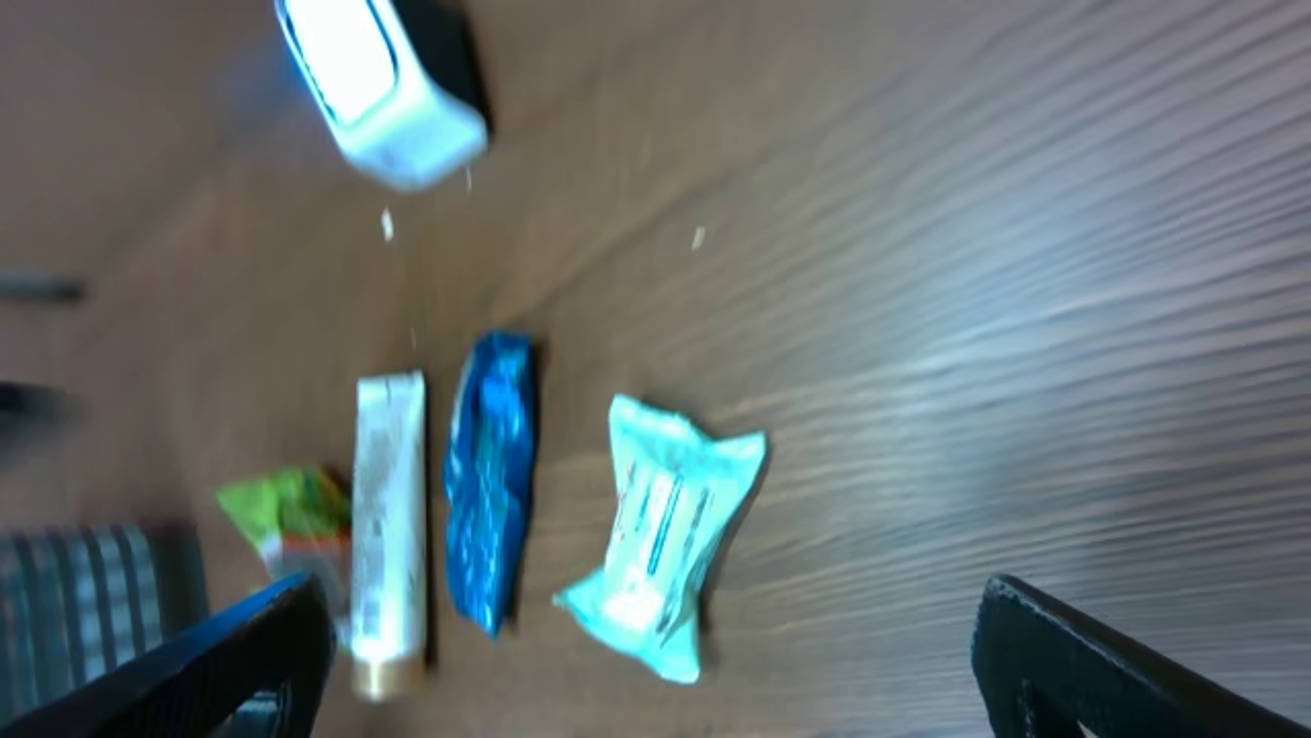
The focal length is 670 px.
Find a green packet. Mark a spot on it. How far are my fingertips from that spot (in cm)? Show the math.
Where the fingertips would meet: at (648, 610), depth ≈ 9.5 cm
Green packet: at (685, 474), depth ≈ 34.2 cm
Forward = object depth - fingertip depth = 34.2 - 9.5 = 24.7 cm
Right of the fingertips ≈ 1.8 cm
Down from the fingertips ≈ 2.1 cm
Total distance = √(forward² + right² + down²) = √(24.7² + 1.8² + 2.1²) = 24.9 cm
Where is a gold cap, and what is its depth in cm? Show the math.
Position in the image: (384, 677)
Edges: (356, 682), (425, 672)
Span in the image = √((425 - 356)² + (682 - 672)²) = 70 px
Actual span ≈ 4.5 cm
Depth = focal length · actual span / span in the image = 670 · 4.5 / 70 = 43.1 cm
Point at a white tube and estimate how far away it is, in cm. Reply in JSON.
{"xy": [390, 540], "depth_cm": 45.5}
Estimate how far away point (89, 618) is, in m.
0.574
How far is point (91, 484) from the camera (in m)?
0.830
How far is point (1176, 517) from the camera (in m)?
0.246
